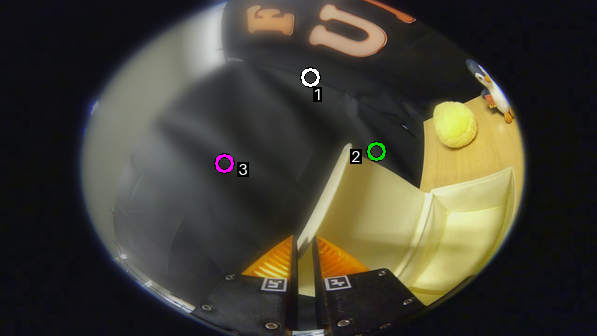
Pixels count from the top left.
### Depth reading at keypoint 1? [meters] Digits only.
0.698

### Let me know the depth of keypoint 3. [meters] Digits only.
0.627

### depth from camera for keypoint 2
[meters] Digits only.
0.762

